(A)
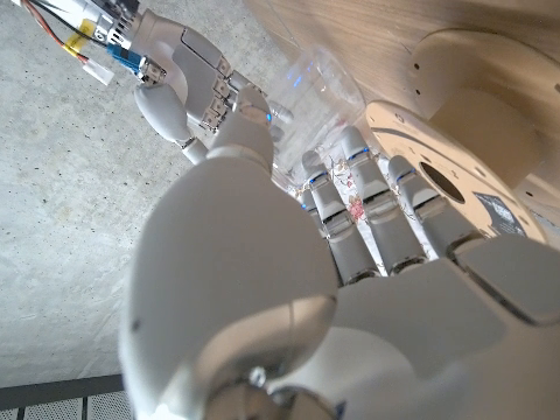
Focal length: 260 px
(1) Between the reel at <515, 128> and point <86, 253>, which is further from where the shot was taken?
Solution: point <86, 253>
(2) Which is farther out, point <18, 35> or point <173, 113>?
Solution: point <18, 35>
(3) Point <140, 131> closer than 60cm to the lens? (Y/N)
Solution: N
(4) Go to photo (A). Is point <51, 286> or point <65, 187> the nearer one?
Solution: point <65, 187>
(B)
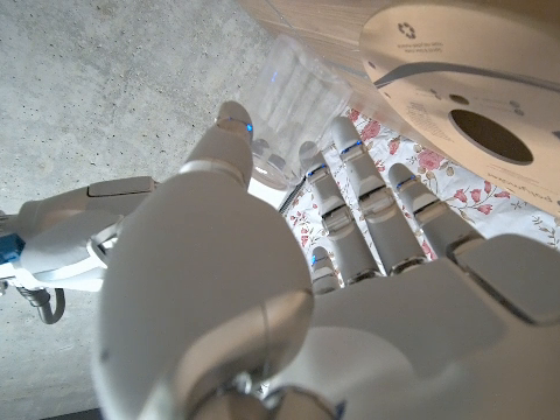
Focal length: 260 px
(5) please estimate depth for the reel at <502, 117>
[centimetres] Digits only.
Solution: 12.0
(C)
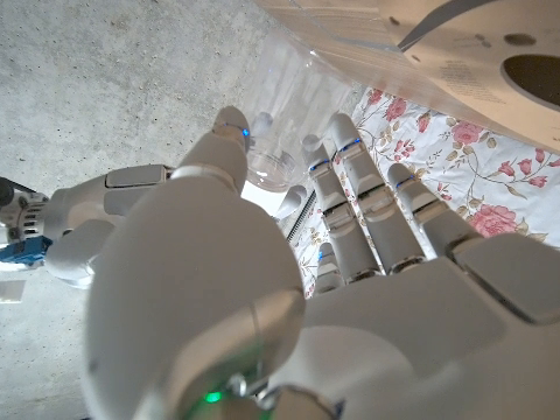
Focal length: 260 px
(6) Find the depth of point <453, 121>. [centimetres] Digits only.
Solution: 53.8
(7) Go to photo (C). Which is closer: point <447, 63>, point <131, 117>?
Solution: point <447, 63>
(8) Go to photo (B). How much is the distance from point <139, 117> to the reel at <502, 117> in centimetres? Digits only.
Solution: 77.0
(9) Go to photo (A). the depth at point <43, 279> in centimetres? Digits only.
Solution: 93.1
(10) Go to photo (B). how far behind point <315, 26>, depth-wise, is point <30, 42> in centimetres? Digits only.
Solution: 16.4
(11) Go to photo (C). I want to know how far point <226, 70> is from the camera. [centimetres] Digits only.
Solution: 70.4
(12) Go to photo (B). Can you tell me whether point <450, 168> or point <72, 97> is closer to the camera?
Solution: point <450, 168>
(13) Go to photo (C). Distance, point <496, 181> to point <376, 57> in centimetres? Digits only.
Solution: 31.1
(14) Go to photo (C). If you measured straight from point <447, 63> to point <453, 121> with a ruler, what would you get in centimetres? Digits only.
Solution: 48.2
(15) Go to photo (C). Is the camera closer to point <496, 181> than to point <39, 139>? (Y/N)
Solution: Y
